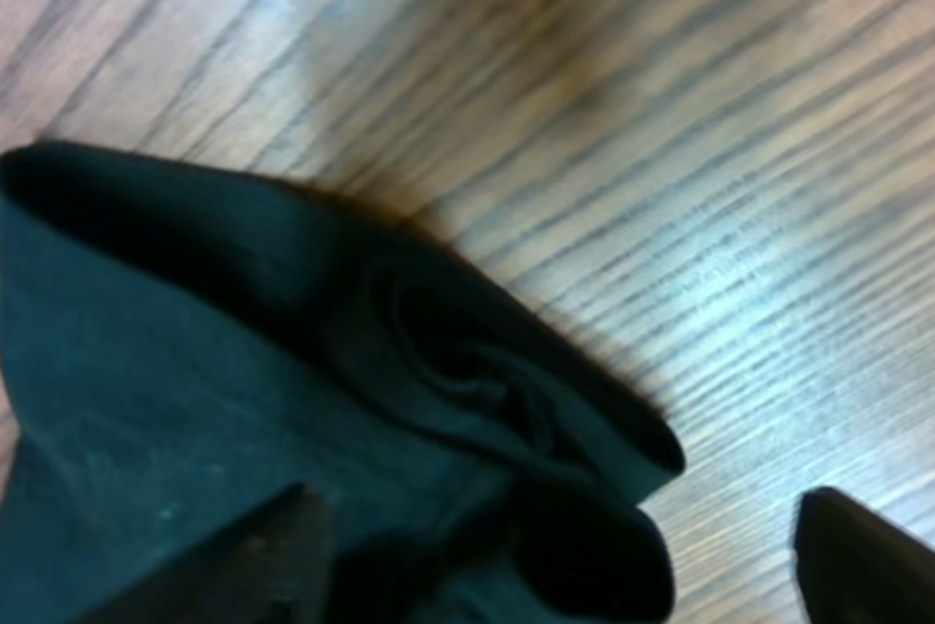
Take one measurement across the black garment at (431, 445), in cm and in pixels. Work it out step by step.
True span ≈ 16.8 cm
Edge pixels: (8, 392), (672, 476)
Span in the image = √((672 − 8)² + (476 − 392)²) = 669 px
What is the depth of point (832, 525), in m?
0.082
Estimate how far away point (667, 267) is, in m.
0.151
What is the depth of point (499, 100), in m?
0.128
